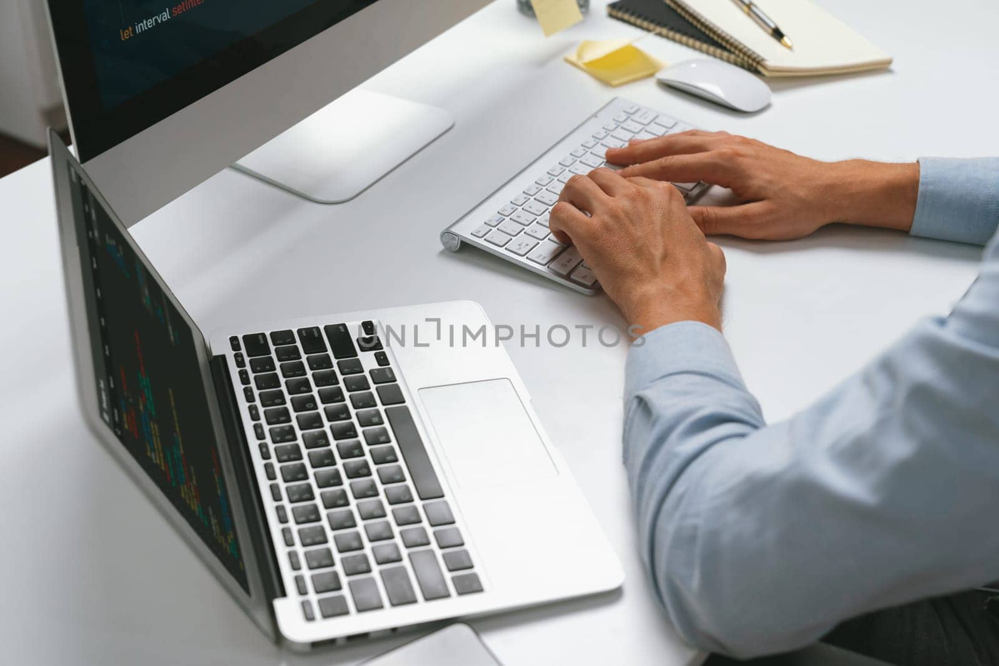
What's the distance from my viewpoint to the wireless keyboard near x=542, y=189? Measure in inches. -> It's roughly 48.1 in from the lens.
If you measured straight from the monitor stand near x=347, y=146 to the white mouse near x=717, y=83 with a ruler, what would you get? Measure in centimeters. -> 37.0 cm or so.
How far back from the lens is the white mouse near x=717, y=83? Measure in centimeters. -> Approximately 139.5 cm.
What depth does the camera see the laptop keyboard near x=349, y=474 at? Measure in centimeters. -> Looks like 95.4 cm.
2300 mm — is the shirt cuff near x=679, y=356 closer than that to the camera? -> yep
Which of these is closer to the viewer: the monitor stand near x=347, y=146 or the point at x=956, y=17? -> The monitor stand near x=347, y=146, by the look of it.
